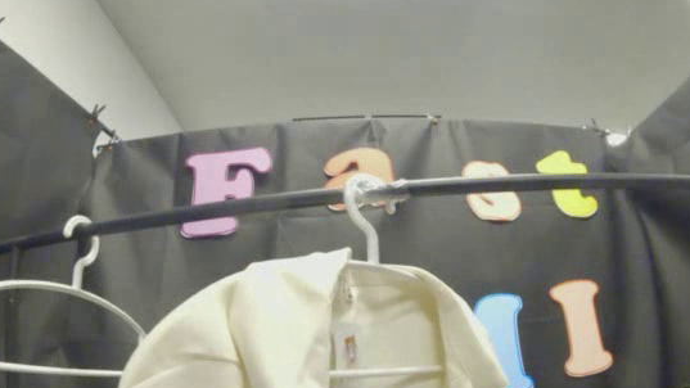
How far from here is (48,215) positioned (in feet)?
3.450

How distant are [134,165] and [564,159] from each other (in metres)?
1.467

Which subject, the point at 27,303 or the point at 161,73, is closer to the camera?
the point at 27,303

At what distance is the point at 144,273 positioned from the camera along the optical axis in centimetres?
113.5

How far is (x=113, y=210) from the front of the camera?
1262mm

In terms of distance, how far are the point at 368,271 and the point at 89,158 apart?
1401 millimetres

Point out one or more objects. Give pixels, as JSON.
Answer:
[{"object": "white hanger", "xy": [369, 246]}, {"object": "empty hanger", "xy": [13, 330]}]

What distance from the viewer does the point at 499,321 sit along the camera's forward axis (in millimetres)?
926

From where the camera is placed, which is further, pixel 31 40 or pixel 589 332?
pixel 31 40

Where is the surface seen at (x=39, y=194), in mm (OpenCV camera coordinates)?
(-941, -52, 1035)

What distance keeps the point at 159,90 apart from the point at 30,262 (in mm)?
2152

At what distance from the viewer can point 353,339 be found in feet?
1.151

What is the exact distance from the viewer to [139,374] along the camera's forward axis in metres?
0.208

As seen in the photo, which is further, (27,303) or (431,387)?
(27,303)

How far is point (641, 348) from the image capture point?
0.776 metres

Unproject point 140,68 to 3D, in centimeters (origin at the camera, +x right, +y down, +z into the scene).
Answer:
(-130.3, -102.5, 241.4)

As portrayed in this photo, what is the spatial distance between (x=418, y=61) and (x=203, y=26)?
132.4 centimetres

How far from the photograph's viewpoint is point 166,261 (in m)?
1.163
